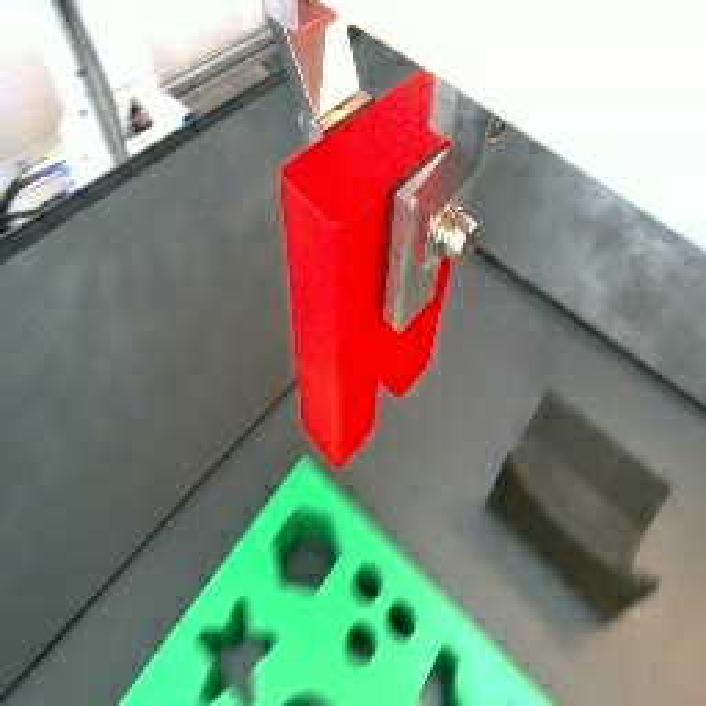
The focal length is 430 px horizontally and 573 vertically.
The distance between the lens and the spot at [128, 81] is 0.490 m.
Measured from the camera, the farther of the spot at [522, 186] and the spot at [370, 461] is the spot at [522, 186].
The spot at [401, 346] and the spot at [299, 572] sit about 0.250 m from each other.
From where the picture was taken, the spot at [299, 572] is about 0.374 m away.
The spot at [401, 346] lies at roughly 0.179 m from the camera.
